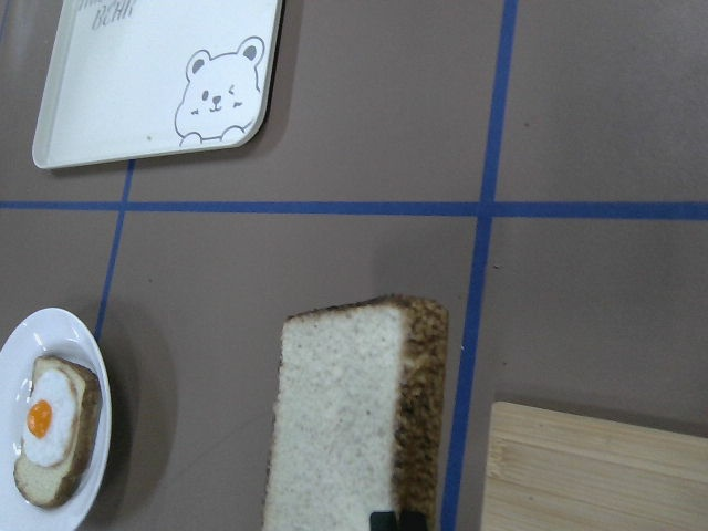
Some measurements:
1. Tell me the distance from the camera to the egg slice at <48, 434>.
19.1 inches
2. How long is the egg slice at <48, 434> please?
3.5 inches
